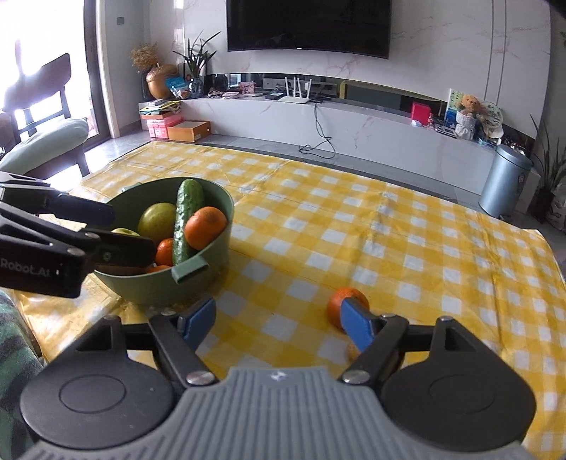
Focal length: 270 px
The green bowl at (162,288) lands on which side, left or right, if the image is flipped top-to-bottom? Left
Would it be wrong to say the part of the green bowl at (162,288) is in the left half of the picture? No
